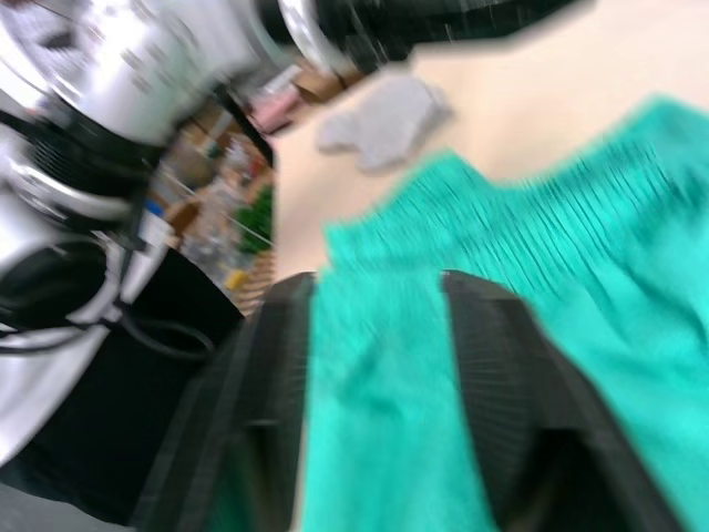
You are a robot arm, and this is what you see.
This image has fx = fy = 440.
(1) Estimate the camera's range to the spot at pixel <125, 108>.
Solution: 0.223 meters
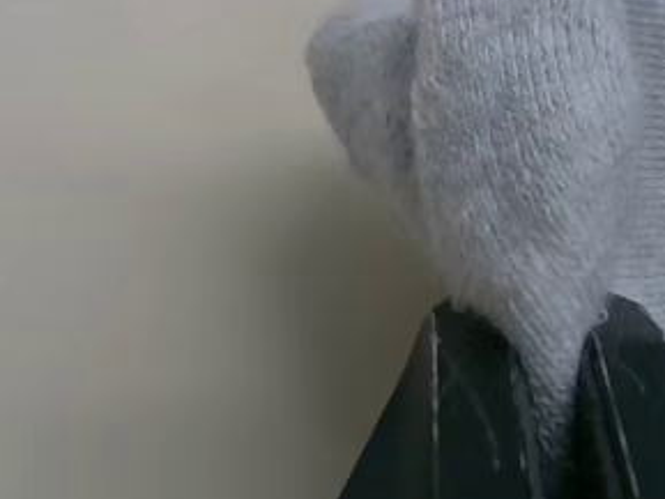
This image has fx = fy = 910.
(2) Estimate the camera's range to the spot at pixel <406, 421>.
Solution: 0.067 meters
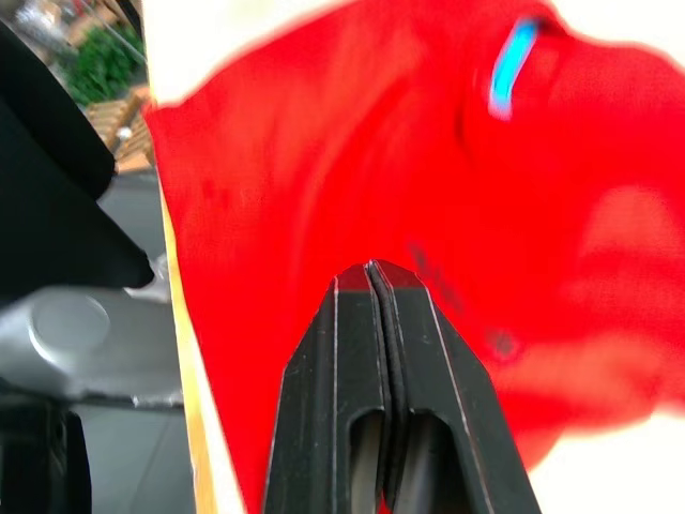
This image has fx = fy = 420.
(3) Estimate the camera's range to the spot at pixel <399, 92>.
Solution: 0.200 meters
